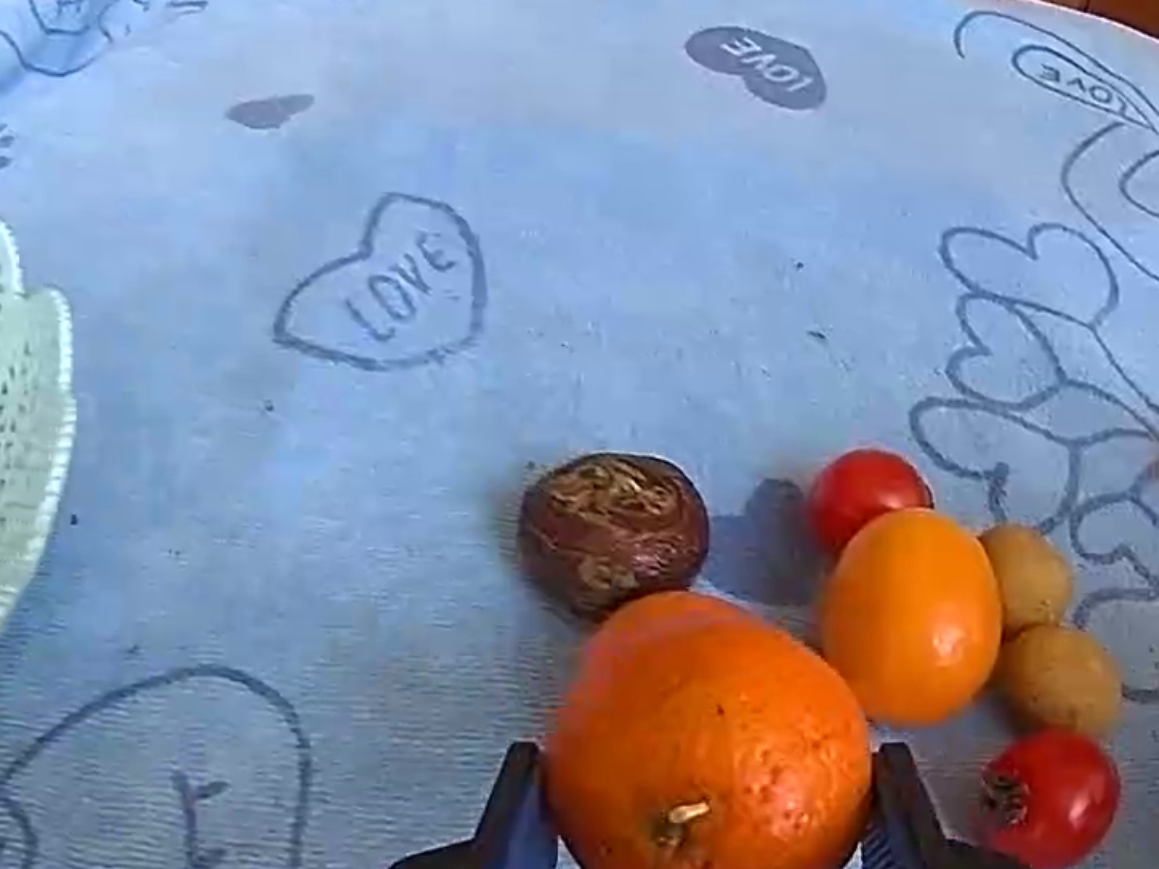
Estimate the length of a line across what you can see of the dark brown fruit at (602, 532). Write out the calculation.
Physical size ≈ 3.9 cm
Endpoints: (525, 563), (699, 495)
Size in pixels = √((699 - 525)² + (563 - 495)²) = 187 px
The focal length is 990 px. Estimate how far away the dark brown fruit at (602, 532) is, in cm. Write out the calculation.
Distance from the camera = focal length × physical size / size in pixels = 990 × 3.9 / 187 = 20.6 cm
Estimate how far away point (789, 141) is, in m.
0.361
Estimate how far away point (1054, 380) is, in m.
0.290
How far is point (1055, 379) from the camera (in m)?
0.291
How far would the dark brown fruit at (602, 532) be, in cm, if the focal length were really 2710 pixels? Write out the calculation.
Distance from the camera = focal length × physical size / size in pixels = 2710 × 3.9 / 187 = 56.5 cm
